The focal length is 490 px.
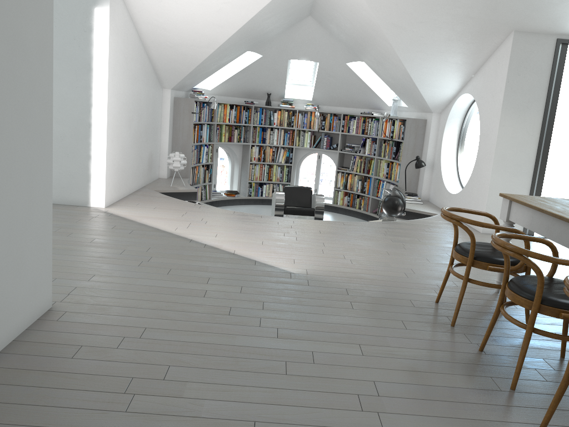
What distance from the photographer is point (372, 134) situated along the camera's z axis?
9.54 m

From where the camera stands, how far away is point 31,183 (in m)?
2.61

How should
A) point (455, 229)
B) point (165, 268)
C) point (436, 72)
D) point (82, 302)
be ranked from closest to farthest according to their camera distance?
point (82, 302) → point (455, 229) → point (165, 268) → point (436, 72)

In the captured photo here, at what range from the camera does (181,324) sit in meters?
2.90

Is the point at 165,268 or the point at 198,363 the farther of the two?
the point at 165,268

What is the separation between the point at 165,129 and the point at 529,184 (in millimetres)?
5505

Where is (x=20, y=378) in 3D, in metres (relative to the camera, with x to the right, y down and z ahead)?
(-1.19, 0.81, 2.22)

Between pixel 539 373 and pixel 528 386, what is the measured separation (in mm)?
206

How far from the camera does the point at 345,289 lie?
3.74 metres

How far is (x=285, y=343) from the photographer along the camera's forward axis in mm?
2780

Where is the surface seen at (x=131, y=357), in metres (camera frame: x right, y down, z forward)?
(-0.77, 0.80, 2.49)

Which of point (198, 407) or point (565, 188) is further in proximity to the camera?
point (565, 188)

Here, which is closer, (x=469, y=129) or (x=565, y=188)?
(x=565, y=188)

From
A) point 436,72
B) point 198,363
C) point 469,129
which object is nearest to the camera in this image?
point 198,363

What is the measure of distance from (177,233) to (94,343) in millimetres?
2339

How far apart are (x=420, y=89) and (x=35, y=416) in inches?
264

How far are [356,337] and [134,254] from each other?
208 cm

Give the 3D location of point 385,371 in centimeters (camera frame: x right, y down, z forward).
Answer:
(53, 90, 258)

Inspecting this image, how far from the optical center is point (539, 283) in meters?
2.42

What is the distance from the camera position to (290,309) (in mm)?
3262

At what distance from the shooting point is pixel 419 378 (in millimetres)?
2534

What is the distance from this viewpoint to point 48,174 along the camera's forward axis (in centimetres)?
279

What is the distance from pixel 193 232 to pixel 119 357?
2.56 meters
